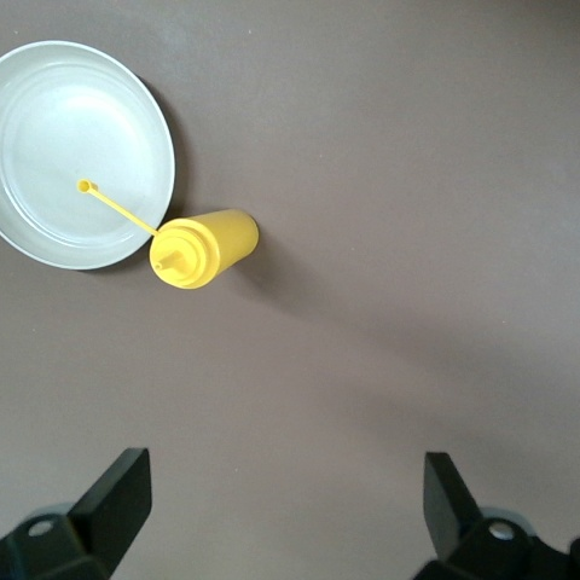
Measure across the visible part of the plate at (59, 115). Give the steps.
Physical span: about 19.7 cm
Edge pixels: (14, 49), (119, 259)
Span in the image = sqrt((119 - 14)^2 + (259 - 49)^2) = 235 px
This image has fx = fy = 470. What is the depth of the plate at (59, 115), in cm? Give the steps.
Depth = focal length * physical span / span in the image = 470 * 19.7 / 235 = 39.4 cm
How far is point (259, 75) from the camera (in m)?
0.417
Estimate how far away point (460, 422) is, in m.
0.475
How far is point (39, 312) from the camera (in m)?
0.480
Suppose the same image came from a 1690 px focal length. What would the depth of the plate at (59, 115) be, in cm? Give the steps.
Depth = focal length * physical span / span in the image = 1690 * 19.7 / 235 = 141.7 cm
